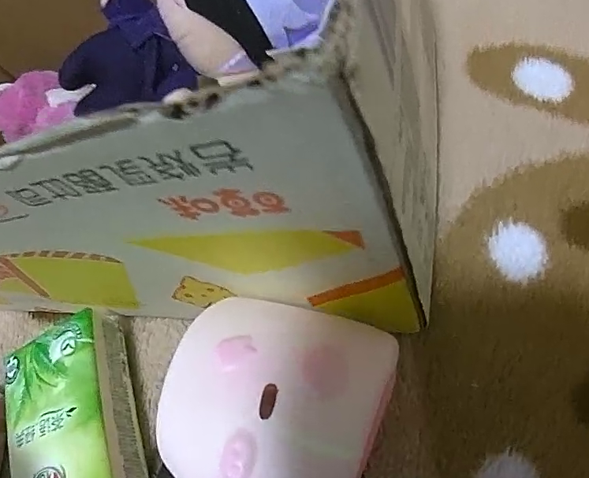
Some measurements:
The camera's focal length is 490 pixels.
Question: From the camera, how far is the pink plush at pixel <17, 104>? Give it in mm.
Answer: 198 mm

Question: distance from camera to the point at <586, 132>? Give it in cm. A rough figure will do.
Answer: 16 cm

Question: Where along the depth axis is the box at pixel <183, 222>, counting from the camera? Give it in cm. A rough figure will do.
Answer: 10 cm

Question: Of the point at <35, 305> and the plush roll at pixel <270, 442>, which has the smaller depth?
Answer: The plush roll at pixel <270, 442>

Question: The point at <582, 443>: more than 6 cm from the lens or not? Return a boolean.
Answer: True

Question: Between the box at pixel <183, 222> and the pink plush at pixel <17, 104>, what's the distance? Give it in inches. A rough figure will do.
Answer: 6 in

